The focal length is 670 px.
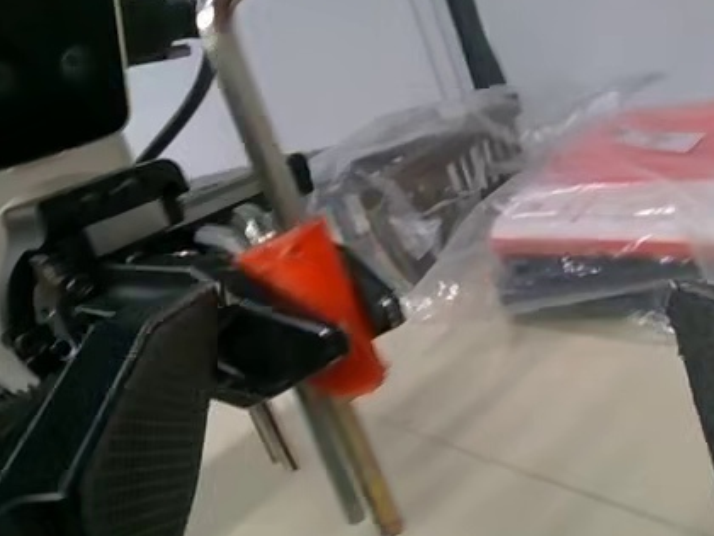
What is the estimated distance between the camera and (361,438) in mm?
122

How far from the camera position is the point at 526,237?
0.413m

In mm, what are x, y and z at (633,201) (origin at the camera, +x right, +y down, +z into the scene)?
(167, -40, 402)

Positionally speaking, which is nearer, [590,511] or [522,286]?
[590,511]

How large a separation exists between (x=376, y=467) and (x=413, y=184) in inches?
17.01

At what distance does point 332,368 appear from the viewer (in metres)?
0.113

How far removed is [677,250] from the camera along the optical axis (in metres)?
0.350

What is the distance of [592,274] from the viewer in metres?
0.381

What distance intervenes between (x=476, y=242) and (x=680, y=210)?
17.0 cm

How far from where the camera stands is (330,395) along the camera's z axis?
0.117m

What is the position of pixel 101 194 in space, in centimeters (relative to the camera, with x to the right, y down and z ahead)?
(-5.6, -1.6, 15.0)

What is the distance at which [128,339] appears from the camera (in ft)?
0.249

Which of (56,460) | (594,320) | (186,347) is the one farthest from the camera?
(594,320)

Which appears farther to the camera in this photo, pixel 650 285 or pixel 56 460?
pixel 650 285

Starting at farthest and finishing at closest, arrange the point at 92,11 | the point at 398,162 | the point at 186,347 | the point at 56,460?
1. the point at 398,162
2. the point at 92,11
3. the point at 186,347
4. the point at 56,460

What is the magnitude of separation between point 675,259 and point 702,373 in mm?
290

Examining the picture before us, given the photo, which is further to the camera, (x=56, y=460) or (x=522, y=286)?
(x=522, y=286)

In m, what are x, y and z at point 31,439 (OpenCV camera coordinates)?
(-0.031, 0.016, 0.064)

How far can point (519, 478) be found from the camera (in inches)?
11.96

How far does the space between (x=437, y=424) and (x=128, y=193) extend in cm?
26.0

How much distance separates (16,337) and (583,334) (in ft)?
1.028

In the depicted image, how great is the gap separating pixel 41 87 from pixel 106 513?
0.116 m

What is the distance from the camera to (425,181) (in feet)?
1.801
